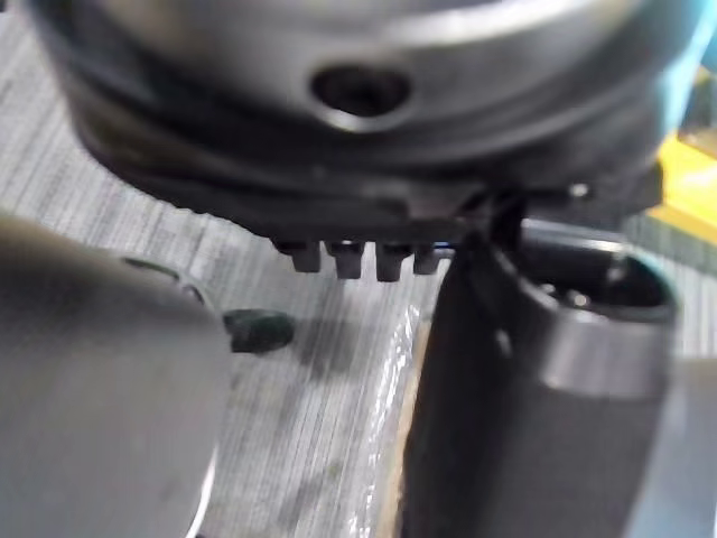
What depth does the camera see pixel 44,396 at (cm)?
Approximately 8.3 centimetres.
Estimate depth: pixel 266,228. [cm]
Roughly 7.4 centimetres from the viewpoint.
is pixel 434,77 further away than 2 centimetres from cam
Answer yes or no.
Yes.
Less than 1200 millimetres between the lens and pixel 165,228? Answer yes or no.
Yes.
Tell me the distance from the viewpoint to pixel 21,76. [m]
That's 0.517 metres.
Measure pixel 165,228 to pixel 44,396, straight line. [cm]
Estimated: 55.7 centimetres.
